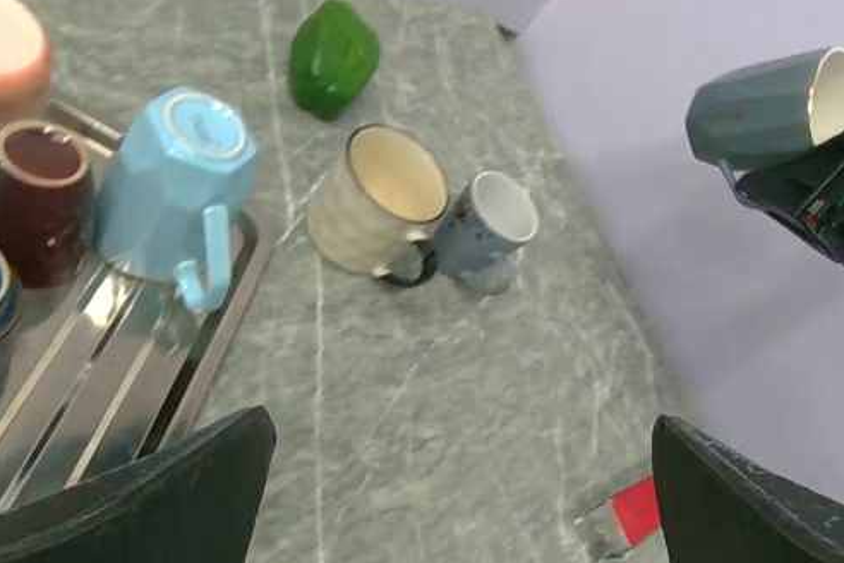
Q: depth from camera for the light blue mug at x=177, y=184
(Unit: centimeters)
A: Approx. 37.8 cm
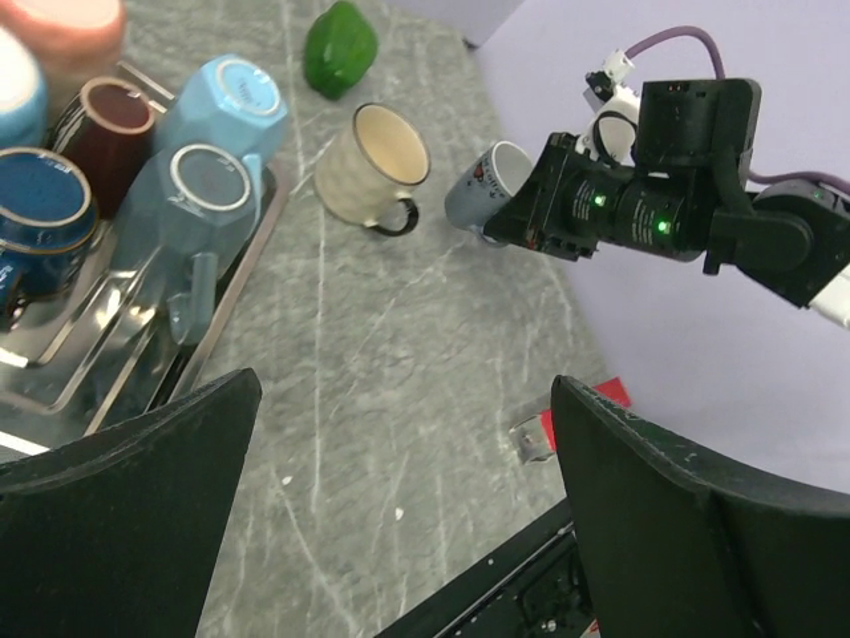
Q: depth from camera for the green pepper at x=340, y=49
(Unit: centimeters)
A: Approx. 54.4 cm
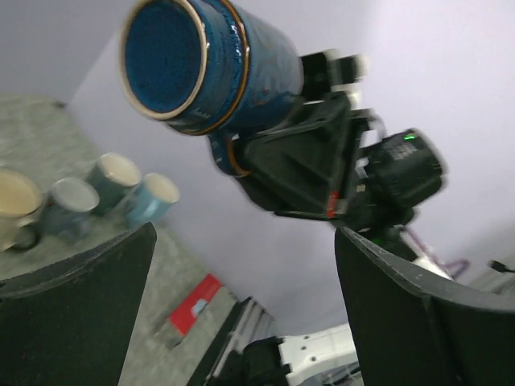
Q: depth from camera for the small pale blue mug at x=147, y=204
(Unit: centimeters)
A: Approx. 63.2 cm
